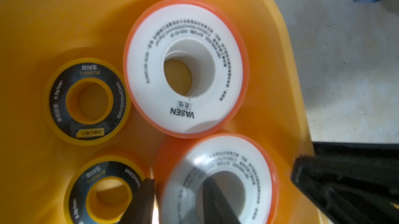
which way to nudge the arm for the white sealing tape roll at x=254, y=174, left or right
To center on the white sealing tape roll at x=254, y=174, the arm must translate right.
